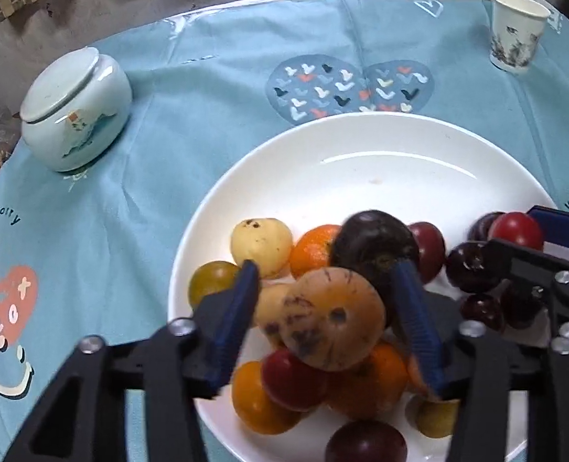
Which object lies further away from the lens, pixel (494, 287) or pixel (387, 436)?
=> pixel (494, 287)
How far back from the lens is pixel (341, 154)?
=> 22.5 cm
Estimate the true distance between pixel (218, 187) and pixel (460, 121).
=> 21.4 cm
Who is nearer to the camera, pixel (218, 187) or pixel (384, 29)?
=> pixel (218, 187)
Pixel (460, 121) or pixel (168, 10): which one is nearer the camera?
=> pixel (460, 121)
